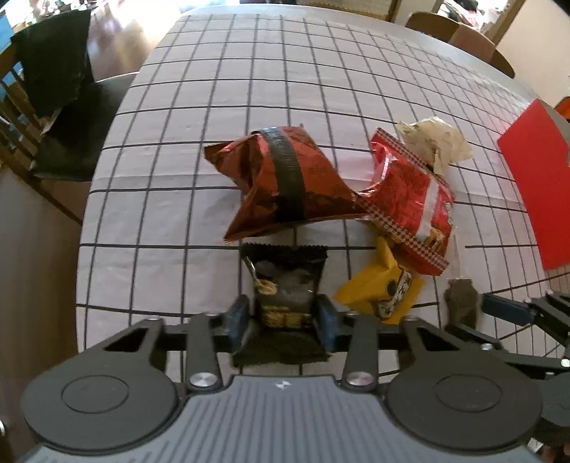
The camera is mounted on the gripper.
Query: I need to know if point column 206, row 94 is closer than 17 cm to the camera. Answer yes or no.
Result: No
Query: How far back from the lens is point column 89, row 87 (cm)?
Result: 63.7 cm
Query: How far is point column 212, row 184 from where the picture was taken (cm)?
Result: 20.6 cm
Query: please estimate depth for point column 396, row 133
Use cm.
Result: 25.5 cm
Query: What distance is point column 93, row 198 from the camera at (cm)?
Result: 18.9 cm
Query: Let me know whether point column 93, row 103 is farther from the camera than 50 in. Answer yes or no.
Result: No
